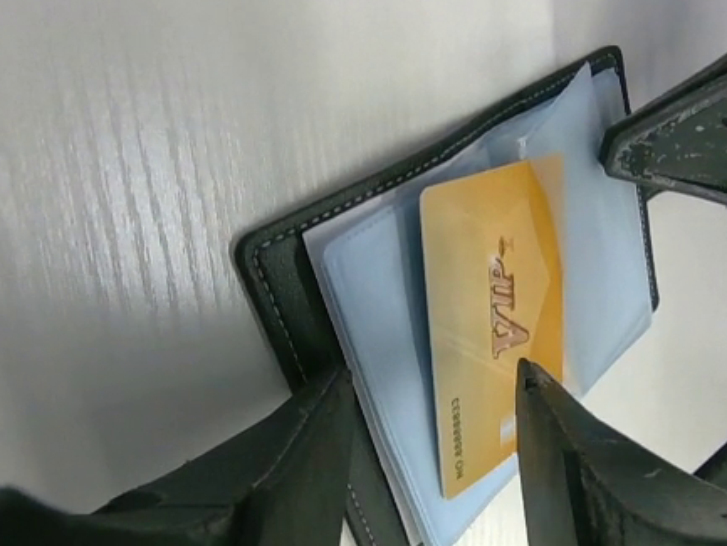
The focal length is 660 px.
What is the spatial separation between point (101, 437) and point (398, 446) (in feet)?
0.232

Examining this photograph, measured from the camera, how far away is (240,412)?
5.65 inches

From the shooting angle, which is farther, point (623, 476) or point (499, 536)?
point (499, 536)

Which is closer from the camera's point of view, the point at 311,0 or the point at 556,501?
the point at 556,501

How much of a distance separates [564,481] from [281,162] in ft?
0.295

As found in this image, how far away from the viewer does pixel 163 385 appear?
0.132 metres

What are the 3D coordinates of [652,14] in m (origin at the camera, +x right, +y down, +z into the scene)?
(0.109, -0.098, 0.240)

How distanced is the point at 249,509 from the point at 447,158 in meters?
0.119

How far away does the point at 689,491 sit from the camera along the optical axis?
73 mm

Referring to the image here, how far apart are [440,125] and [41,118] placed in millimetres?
96

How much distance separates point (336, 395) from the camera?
12.5 centimetres

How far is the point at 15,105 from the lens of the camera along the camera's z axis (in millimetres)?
112

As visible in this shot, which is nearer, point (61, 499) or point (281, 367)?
point (61, 499)

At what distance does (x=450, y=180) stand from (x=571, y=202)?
1.93 inches

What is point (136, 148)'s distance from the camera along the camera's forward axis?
0.125m

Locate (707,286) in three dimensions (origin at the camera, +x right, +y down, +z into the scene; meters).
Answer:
(0.165, 0.006, 0.300)

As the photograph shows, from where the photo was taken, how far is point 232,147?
0.449 feet

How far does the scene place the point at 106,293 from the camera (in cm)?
12.4

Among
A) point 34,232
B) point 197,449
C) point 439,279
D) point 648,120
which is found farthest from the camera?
point 648,120

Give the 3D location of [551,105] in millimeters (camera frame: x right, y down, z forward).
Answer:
(56, -50, 191)

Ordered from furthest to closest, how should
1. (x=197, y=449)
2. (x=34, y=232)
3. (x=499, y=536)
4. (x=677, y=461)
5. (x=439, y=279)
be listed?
(x=677, y=461), (x=499, y=536), (x=439, y=279), (x=197, y=449), (x=34, y=232)

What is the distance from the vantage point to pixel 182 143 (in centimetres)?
13.0

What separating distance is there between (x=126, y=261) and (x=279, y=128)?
42 millimetres
